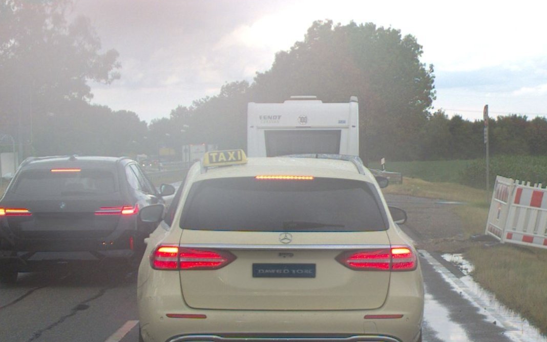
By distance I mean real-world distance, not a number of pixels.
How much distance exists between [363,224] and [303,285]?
1.67 feet

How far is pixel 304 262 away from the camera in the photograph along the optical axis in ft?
34.3

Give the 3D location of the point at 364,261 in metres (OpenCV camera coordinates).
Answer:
(0.54, 0.54, 10.43)

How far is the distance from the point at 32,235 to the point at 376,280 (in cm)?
945

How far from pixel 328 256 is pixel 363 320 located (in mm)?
433

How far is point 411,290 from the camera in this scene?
10.5m

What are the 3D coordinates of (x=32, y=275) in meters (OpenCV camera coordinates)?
(-2.73, 1.17, 19.94)

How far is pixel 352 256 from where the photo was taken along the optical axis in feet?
34.2

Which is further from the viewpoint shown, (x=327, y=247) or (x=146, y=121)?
(x=146, y=121)

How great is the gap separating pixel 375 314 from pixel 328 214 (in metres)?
0.66

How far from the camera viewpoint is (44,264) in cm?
1929

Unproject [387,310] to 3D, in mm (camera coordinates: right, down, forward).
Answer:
(685, 827, 10476)

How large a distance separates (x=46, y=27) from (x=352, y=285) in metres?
69.4

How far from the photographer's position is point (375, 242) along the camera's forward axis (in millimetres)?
10492

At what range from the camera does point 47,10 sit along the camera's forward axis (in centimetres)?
7794

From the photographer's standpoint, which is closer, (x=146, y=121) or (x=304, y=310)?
(x=304, y=310)

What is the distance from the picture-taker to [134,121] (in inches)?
764

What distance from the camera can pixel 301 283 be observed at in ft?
34.5

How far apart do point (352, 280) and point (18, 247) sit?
9.41 meters

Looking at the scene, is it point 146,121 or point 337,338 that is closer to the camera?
point 337,338

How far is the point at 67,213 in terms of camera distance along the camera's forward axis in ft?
63.2
